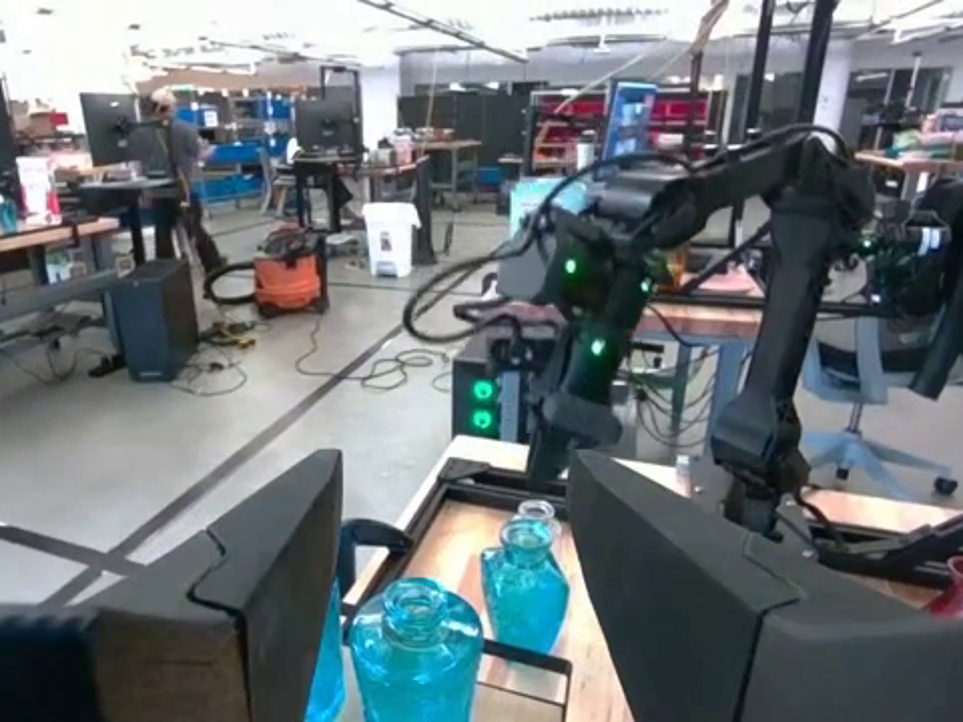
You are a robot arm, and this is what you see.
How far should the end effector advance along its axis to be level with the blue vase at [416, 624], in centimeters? 16.5
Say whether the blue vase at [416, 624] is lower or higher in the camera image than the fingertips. lower
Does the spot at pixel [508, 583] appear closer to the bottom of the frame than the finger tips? yes
